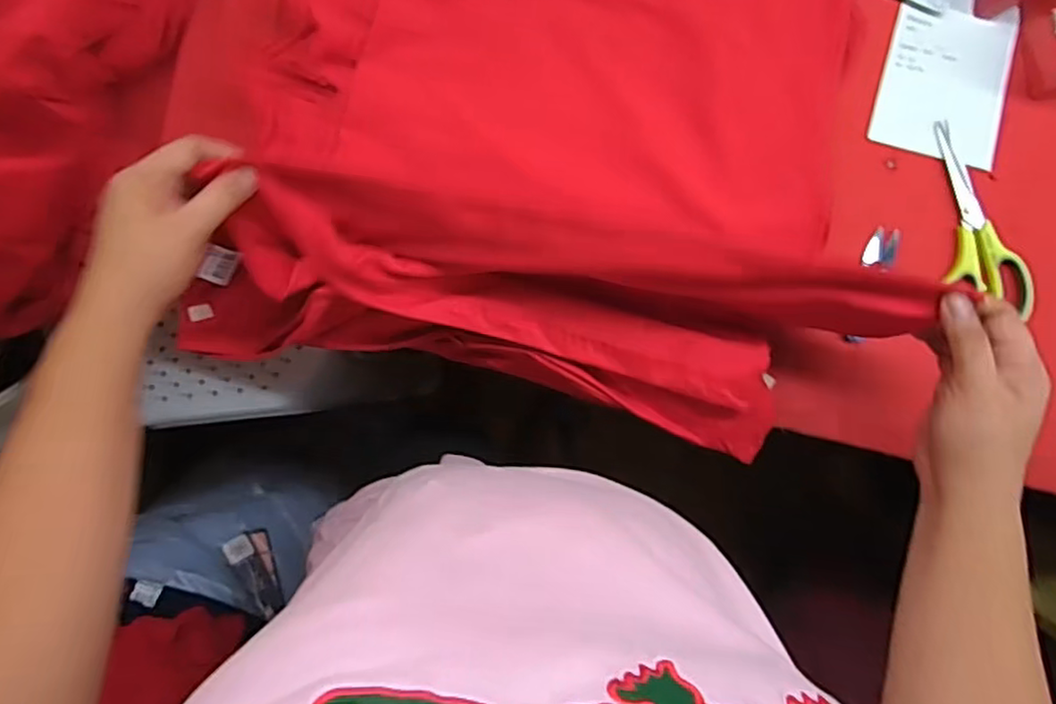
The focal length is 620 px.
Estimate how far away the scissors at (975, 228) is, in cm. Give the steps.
Edges: (933, 133), (1034, 310)
True size across the line of sight ≈ 18.1 cm
Size in pixels = sqrt((1034 - 933)^2 + (310 - 133)^2) = 204 px
Depth = focal length * true size / size in pixels = 620 * 18.1 / 204 = 55.0 cm
